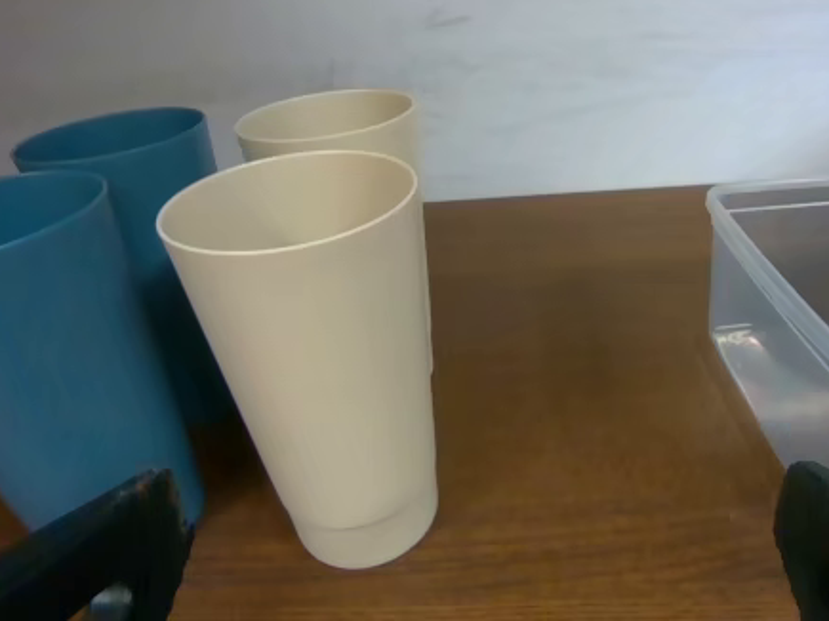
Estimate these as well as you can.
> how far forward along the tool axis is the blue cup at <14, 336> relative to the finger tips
109 millimetres.
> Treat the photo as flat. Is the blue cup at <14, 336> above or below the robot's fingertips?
Above.
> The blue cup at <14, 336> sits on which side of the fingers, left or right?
Left.
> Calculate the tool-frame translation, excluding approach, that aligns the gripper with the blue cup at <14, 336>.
Left 162 millimetres, down 38 millimetres.
